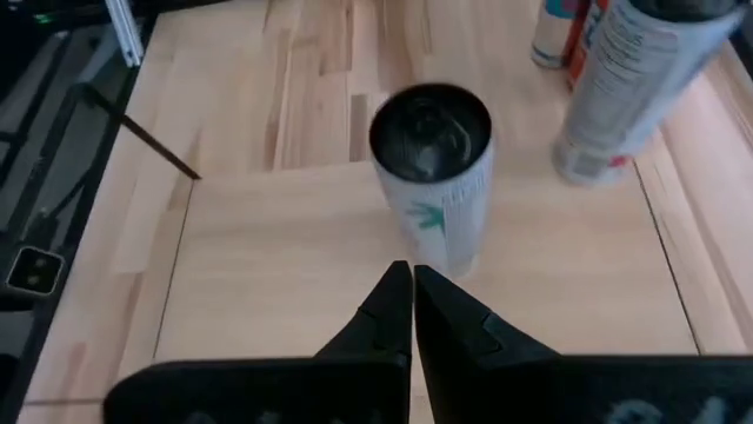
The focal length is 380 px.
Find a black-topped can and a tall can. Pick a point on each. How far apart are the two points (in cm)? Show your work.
Black-topped can: pixel (430, 134), depth ≈ 17.7 cm
Tall can: pixel (657, 41), depth ≈ 18.7 cm
Difference in the image plane ≈ 12.4 cm
Depth difference = 18.7 - 17.7 = 1.0 cm
Straight-line distance = √(difference in the image plane² + depth difference²) = √(12.4² + 1.0²) = 12.4 cm
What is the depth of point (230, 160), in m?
0.45
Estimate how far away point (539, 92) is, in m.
0.41
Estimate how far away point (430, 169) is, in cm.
17.3
